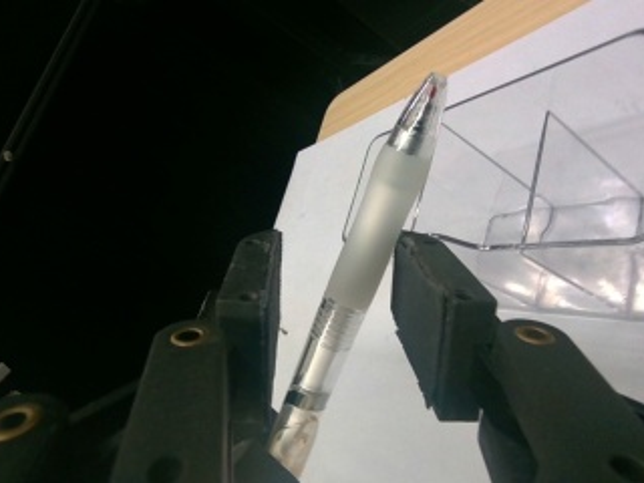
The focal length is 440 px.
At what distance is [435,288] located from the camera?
7.5 centimetres

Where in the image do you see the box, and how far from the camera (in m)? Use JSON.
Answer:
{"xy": [576, 151], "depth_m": 0.181}

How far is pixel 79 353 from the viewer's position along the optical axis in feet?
3.46

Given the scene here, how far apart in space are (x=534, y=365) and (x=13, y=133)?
121.3 centimetres

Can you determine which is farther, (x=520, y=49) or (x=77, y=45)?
(x=77, y=45)

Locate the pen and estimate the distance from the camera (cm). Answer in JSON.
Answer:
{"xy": [371, 250], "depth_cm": 10.0}

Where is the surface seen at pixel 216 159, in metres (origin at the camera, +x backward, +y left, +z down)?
(-1.211, 0.296, -0.228)

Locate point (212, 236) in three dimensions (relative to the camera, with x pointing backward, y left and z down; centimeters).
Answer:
(-120.0, 30.5, -1.4)

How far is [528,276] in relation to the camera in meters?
0.18

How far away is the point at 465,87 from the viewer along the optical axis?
34.9cm

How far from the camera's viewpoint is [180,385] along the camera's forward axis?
0.197 ft

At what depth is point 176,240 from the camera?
3.781ft

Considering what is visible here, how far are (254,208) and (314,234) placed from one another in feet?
2.71

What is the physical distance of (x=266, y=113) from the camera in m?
1.29

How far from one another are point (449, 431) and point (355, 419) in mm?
81

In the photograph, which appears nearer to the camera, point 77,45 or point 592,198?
point 592,198

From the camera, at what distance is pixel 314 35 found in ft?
4.39

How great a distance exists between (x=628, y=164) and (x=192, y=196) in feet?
3.61
